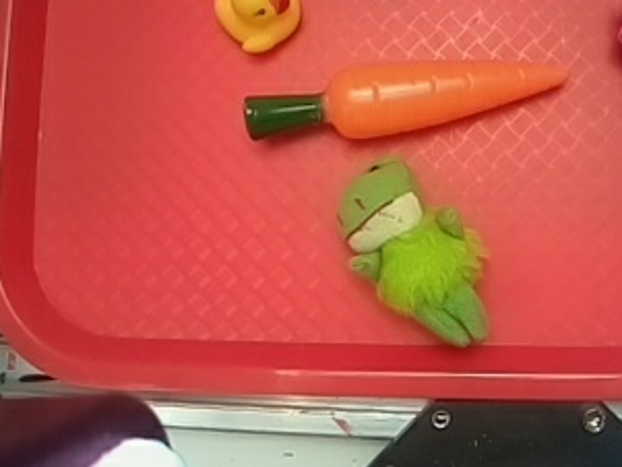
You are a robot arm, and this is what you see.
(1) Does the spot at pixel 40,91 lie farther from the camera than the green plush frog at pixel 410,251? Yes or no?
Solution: Yes.
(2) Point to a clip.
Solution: No clip visible.
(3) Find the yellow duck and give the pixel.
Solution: 259,9
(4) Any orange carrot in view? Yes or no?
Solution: Yes.
